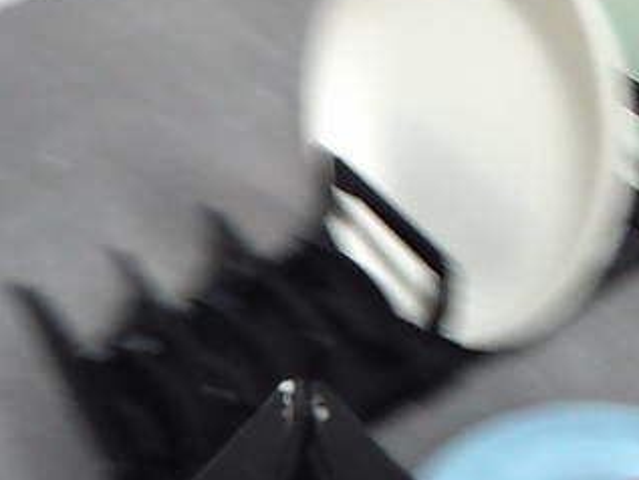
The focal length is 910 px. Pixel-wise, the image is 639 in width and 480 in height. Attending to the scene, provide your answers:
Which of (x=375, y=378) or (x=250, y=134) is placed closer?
(x=375, y=378)

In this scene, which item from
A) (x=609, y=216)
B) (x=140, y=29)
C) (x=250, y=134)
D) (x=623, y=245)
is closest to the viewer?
(x=609, y=216)

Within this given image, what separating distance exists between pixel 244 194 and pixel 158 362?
6.02 inches

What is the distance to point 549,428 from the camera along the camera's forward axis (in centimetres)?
41.5

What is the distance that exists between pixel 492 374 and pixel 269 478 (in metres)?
0.371

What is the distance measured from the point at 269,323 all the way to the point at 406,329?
0.070 m

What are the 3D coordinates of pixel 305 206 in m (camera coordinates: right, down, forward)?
(-0.009, -0.020, 0.558)

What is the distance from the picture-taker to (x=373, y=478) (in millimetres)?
100

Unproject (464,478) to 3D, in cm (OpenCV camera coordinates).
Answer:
(6.3, 10.4, 40.0)

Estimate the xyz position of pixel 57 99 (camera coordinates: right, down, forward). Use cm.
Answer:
(-19.0, -10.2, 66.1)

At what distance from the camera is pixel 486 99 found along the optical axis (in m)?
0.432

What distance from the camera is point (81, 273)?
0.536 m

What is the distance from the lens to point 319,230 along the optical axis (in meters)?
0.495

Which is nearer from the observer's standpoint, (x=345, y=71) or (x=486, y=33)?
(x=486, y=33)

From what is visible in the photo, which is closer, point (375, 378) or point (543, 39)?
point (543, 39)

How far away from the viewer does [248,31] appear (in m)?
0.697

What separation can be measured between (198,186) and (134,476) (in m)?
0.227

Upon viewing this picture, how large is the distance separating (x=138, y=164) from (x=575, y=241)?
1.040 ft

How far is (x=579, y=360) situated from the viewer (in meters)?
0.456

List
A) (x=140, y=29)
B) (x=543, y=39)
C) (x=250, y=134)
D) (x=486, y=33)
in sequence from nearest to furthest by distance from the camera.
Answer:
(x=543, y=39) → (x=486, y=33) → (x=250, y=134) → (x=140, y=29)

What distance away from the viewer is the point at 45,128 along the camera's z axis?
2.097 ft

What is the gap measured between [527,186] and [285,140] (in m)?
0.226

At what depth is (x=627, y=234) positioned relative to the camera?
0.478m
